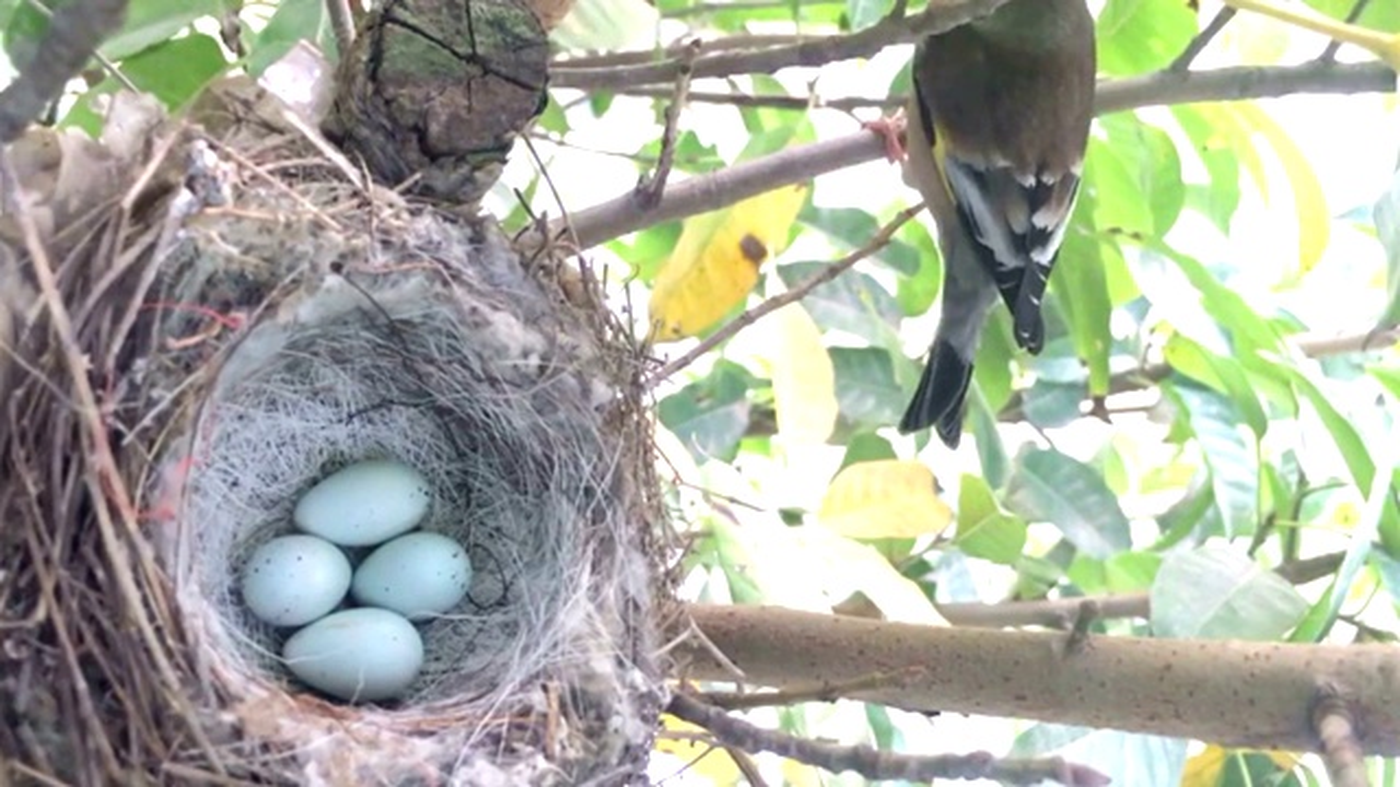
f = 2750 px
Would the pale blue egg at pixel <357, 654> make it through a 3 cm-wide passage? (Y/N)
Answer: Y
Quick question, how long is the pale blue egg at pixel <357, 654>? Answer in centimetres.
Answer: 1.8 cm
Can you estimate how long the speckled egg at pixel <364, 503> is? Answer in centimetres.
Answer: 1.9 cm
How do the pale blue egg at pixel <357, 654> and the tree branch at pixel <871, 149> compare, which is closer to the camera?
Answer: the pale blue egg
